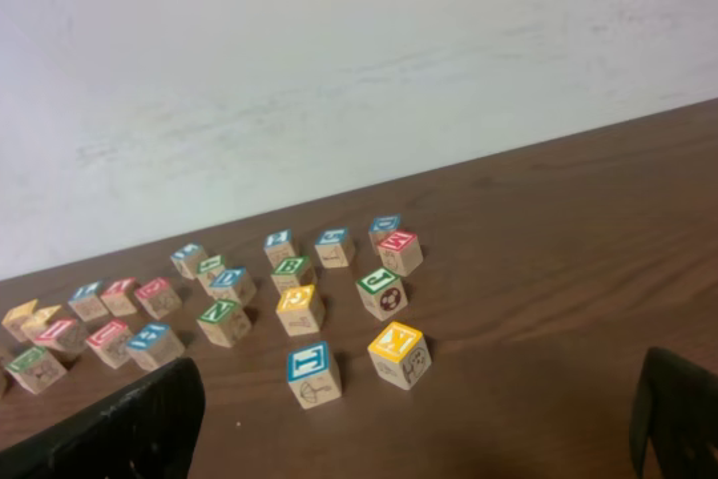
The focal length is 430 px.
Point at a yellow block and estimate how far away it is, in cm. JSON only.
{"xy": [399, 351], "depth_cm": 29.3}
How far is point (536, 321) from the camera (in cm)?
32.8
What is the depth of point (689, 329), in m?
0.288
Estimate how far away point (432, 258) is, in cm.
43.3
